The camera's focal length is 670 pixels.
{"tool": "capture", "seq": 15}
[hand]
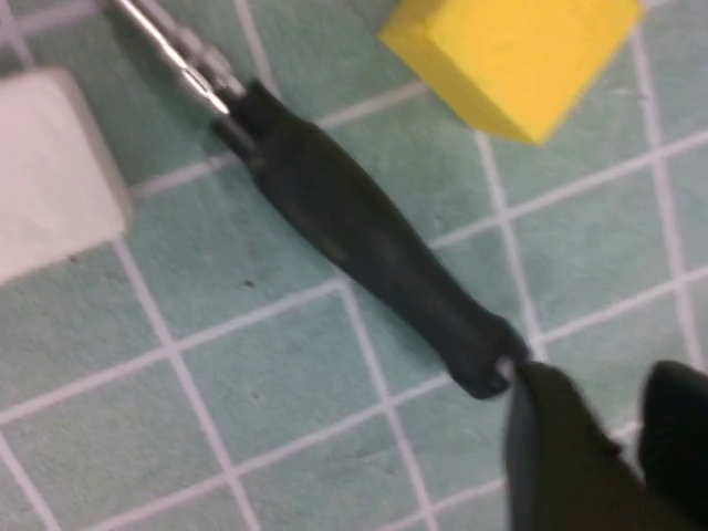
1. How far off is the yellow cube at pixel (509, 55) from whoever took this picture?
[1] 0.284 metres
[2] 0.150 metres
[2] 0.150 metres
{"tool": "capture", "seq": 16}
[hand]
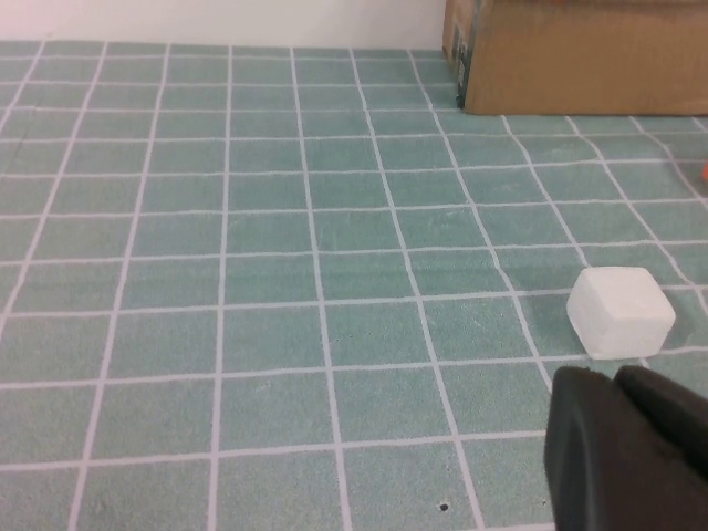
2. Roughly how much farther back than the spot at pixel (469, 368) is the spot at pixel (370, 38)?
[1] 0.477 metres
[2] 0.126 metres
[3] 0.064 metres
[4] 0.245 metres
[4] 0.245 metres
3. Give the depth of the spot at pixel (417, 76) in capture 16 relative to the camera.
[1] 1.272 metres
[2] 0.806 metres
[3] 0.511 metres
[3] 0.511 metres
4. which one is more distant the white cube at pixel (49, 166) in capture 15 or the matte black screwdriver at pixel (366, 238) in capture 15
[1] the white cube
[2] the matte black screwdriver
[2] the matte black screwdriver
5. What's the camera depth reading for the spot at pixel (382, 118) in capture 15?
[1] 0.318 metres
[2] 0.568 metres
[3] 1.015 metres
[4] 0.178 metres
[4] 0.178 metres
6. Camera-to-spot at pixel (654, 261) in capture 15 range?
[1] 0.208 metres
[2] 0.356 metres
[1] 0.208 metres
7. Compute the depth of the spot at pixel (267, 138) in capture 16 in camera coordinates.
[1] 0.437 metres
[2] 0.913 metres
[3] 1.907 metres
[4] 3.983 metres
[1] 0.437 metres
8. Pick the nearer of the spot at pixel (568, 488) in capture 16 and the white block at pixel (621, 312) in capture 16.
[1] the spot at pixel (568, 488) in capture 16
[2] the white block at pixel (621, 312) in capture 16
[1] the spot at pixel (568, 488) in capture 16
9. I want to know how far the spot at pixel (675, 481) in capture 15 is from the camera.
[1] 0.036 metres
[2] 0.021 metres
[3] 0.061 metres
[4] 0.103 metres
[4] 0.103 metres
